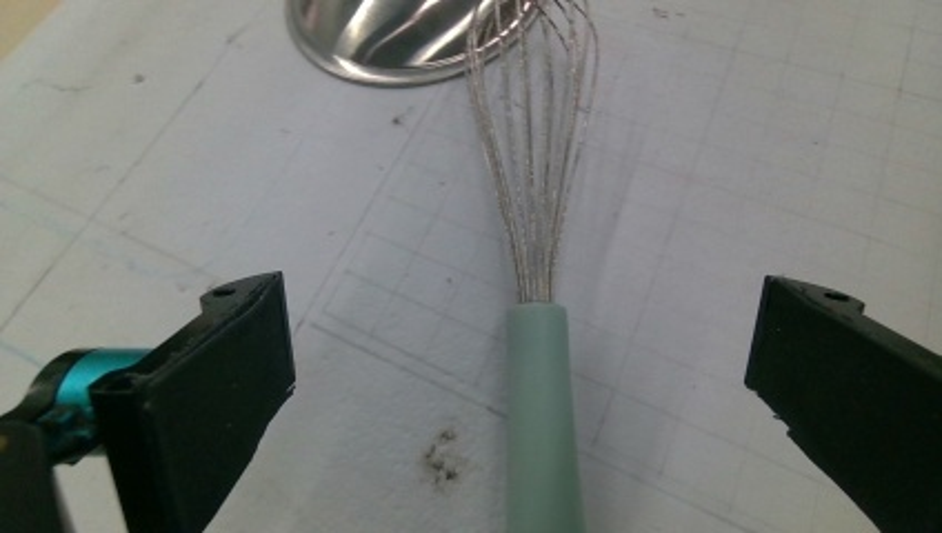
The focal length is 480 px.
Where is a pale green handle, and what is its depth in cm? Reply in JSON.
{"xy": [545, 496], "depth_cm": 14.7}
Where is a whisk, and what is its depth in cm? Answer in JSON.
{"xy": [534, 89], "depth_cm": 23.3}
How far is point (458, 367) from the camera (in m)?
0.184
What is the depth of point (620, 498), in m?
0.161
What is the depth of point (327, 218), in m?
0.215
